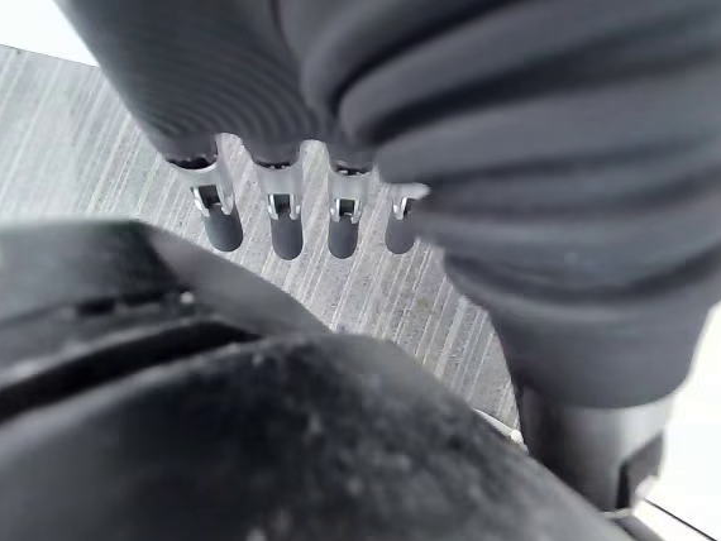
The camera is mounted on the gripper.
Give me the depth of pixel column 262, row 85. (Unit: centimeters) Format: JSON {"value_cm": 8.2}
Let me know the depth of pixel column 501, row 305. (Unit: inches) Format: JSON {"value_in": 2.8}
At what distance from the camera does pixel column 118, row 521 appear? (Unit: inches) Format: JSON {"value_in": 1.9}
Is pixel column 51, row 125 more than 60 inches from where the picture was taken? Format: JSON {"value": false}
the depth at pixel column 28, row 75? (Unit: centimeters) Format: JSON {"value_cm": 83.1}
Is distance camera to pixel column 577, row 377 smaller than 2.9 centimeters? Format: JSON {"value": false}
